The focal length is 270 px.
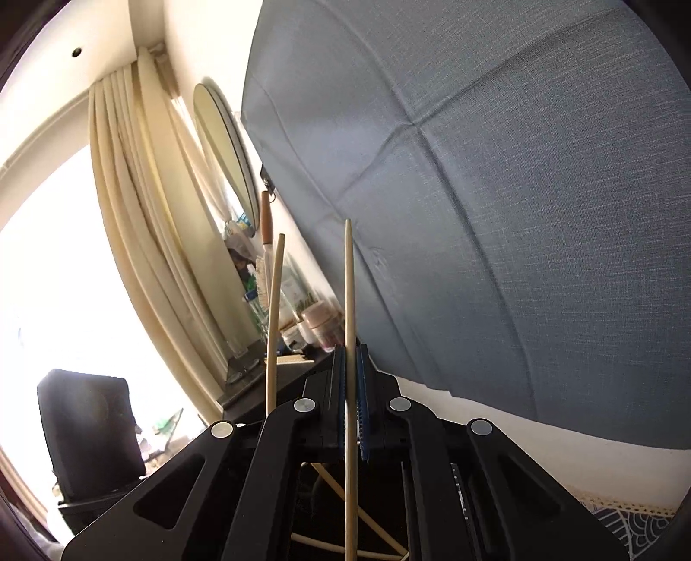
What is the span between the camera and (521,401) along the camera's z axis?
0.21 meters

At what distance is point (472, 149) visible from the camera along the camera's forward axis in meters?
0.14

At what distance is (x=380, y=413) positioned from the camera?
0.08m

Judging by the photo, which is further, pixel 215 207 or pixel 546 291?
pixel 215 207

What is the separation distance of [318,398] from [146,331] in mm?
1123

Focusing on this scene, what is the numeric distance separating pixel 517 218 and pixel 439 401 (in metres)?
0.29

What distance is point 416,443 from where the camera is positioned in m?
0.06

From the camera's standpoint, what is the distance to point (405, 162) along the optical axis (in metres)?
0.20

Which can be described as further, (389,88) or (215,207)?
(215,207)

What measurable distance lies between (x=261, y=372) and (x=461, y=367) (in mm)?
535

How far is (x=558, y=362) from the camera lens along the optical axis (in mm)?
155

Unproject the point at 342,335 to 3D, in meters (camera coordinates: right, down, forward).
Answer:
(-0.004, 0.102, 0.555)

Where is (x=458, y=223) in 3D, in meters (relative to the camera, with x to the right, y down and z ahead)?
(0.087, -0.049, 0.185)

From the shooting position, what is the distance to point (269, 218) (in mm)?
521

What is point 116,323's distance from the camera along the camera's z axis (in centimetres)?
88.7

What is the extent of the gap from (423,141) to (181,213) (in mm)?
1123

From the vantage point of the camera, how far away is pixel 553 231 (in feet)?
0.39

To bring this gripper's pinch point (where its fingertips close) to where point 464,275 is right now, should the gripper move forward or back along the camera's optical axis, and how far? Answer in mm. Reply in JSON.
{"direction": "forward", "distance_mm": 79}

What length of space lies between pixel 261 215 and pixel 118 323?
3.308ft

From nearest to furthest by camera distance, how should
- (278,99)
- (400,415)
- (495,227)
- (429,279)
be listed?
(400,415)
(495,227)
(429,279)
(278,99)

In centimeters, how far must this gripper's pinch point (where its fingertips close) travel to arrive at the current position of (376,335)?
33.4

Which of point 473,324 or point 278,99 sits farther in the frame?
point 278,99

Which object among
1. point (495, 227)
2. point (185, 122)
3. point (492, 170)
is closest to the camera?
point (492, 170)

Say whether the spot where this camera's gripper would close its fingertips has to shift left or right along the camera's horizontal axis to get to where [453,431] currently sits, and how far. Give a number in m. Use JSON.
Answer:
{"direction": "right", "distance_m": 0.033}

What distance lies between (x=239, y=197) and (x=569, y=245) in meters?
1.21

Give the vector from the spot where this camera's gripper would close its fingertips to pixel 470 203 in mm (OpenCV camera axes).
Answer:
(87, -96, 36)

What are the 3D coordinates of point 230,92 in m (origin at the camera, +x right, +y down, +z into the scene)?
(-0.253, -0.435, 0.433)
